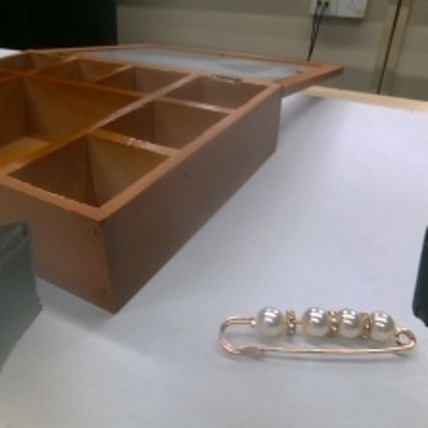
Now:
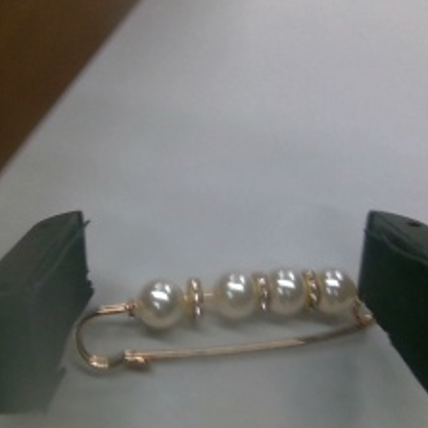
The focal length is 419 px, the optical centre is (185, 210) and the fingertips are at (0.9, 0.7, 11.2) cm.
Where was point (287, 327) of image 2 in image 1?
[349, 348]
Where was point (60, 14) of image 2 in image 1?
[216, 174]
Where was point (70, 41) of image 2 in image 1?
[217, 189]
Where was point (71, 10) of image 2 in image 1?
[221, 173]
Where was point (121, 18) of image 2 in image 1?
[244, 182]
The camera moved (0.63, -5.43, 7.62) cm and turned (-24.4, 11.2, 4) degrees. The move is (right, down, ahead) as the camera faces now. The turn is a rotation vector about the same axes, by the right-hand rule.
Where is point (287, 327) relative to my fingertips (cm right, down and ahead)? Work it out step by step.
Match in image 1: (349, 348)
Lens distortion: small
Corrected for the turn = (349, 348) rotated by (24.4, -11.2, -4) degrees = (257, 154)
Parallax in y = 154 - 327 = -173 px
Pixels from centre = 154 - 210 = -56 px
Depth = (focal length * move down - pixels from centre * move ahead) / parallax = (419 * (-5.43) - (-56) * 7.62) / (-173) = (-2275.17 - (-426.72)) / (-173) = -1848.45 / (-173) = 10.7 cm
Right of the camera = (x - centre x) * depth / focal length = (287 - 185) * 10.7 / 419 = 2.6 cm
Down from the camera = (y - centre y) * depth / focal length = (327 - 210) * 10.7 / 419 = 3.0 cm
From the fingertips = (right, down, depth) - fingertips = (2.6, 3.0, 10.7) - (0.9, 0.7, 11.2) = (1.7, 2.3, -0.5) cm
Is that point where the fingertips would close? no
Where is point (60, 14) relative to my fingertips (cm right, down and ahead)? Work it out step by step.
Match in image 1: (216, 174)
Lens distortion: small
Corrected for the turn = (216, 174) rotated by (24.4, -11.2, -4) degrees = (121, -26)
Parallax in x = 121 - 60 = 61 px
Pixels from centre = 121 - 185 = -64 px
Depth = (focal length * move right - pixels from centre * move ahead) / parallax = (419 * 0.63 - (-64) * 7.62) / 61 = (263.97 - (-487.68)) / 61 = 751.65 / 61 = 12.3 cm
Right of the camera = (x - centre x) * depth / focal length = (60 - 185) * 12.3 / 419 = -3.7 cm
Down from the camera = (y - centre y) * depth / focal length = (14 - 210) * 12.3 / 419 = -5.8 cm
From the fingertips = (right, down, depth) - fingertips = (-3.7, -5.8, 12.3) - (0.9, 0.7, 11.2) = (-4.6, -6.5, 1.1) cm
Is that point where the fingertips would close? no
